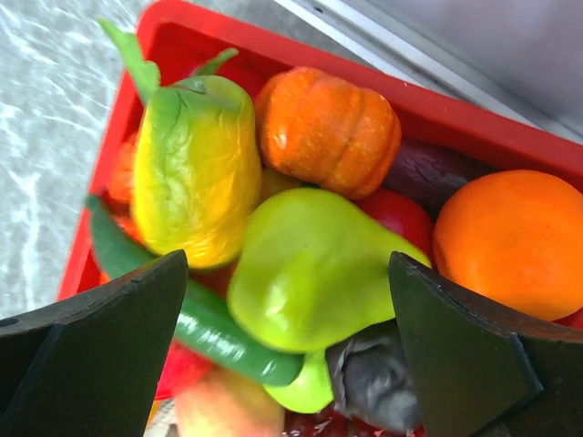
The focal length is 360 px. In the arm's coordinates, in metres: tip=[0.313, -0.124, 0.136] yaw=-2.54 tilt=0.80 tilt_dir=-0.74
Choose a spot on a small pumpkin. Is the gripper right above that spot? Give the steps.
Small pumpkin: at (329, 131)
Spot straight below the gripper: (285, 261)
Gap right in the picture ≈ 0.014 m
Gap up in the picture ≈ 0.056 m
Picture right, in the arm's axes = (cos(yaw), sin(yaw)) = (cos(-2.54), sin(-2.54)) = (-0.824, -0.566)
Picture up, in the arm's axes = (-sin(yaw), cos(yaw)) = (0.566, -0.824)
Move = gap right × picture right + gap up × picture up = 0.014 × (-0.824, -0.566) + 0.056 × (0.566, -0.824) = (0.020, -0.054) m
New position = tip + move = (0.313, -0.124) + (0.020, -0.054) = (0.333, -0.178) m
Distance to move = √(0.020² + (-0.054)²) = 0.058 m
Lined up (within 0.02 m)? 0.058 ≥ 0.02, so no
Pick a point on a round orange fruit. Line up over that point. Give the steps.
Round orange fruit: at (508, 234)
Spot straight below the gripper: (285, 261)
Gap right in the picture ≈ 0.092 m
Gap up in the picture ≈ 0.011 m
Picture right, in the arm's axes = (cos(yaw), sin(yaw)) = (cos(-2.54), sin(-2.54)) = (-0.824, -0.566)
Picture up, in the arm's axes = (-sin(yaw), cos(yaw)) = (0.566, -0.824)
Move = gap right × picture right + gap up × picture up = 0.092 × (-0.824, -0.566) + 0.011 × (0.566, -0.824) = (-0.070, -0.061) m
New position = tip + move = (0.313, -0.124) + (-0.070, -0.061) = (0.243, -0.185) m
Distance to move = √((-0.070)² + (-0.061)²) = 0.093 m
Lined up before the move (within 0.02 m)? 0.093 ≥ 0.02, so no
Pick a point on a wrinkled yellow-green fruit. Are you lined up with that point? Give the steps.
Wrinkled yellow-green fruit: at (197, 173)
Spot straight below the gripper: (285, 261)
Gap right in the picture ≈ -0.039 m
Gap up in the picture ≈ 0.037 m
Picture right, in the arm's axes = (cos(yaw), sin(yaw)) = (cos(-2.54), sin(-2.54)) = (-0.824, -0.566)
Picture up, in the arm's axes = (-sin(yaw), cos(yaw)) = (0.566, -0.824)
Move = gap right × picture right + gap up × picture up = -0.039 × (-0.824, -0.566) + 0.037 × (0.566, -0.824) = (0.053, -0.008) m
New position = tip + move = (0.313, -0.124) + (0.053, -0.008) = (0.366, -0.132) m
Distance to move = √(0.053² + (-0.008)²) = 0.054 m
Lined up (within 0.02 m)? 0.054 ≥ 0.02, so no
